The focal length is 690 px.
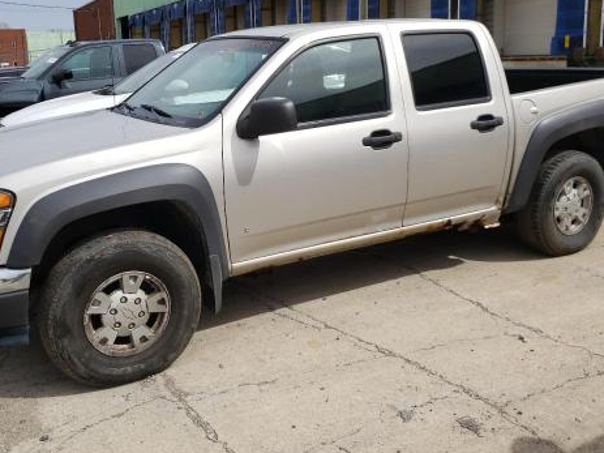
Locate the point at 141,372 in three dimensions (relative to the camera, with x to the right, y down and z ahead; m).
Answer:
(-0.84, 0.76, 3.61)

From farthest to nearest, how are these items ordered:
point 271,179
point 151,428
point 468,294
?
1. point 468,294
2. point 271,179
3. point 151,428

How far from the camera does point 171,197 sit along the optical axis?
3544 millimetres

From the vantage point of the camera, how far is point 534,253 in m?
5.42

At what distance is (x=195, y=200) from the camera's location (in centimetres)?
362

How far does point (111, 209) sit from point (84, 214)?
17 cm

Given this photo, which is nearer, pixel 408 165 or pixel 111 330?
pixel 111 330

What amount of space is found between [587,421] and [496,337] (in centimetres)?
90

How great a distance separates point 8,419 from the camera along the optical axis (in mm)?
3323

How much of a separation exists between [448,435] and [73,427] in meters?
1.71

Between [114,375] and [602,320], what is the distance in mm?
2858

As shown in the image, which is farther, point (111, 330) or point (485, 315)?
point (485, 315)

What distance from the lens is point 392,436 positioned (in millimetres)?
3109

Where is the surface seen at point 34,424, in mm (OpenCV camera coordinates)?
(-1264, 936, 3269)

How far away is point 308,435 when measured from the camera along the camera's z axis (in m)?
3.13

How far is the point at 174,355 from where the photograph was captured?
3.70 meters

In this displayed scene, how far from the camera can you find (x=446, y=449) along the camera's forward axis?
118 inches

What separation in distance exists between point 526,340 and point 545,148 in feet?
5.38

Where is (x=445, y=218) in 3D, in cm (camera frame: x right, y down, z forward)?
(97, -6, 472)

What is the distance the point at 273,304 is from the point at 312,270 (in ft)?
2.23

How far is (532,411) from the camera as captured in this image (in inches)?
129

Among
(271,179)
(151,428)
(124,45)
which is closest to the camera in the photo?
(151,428)
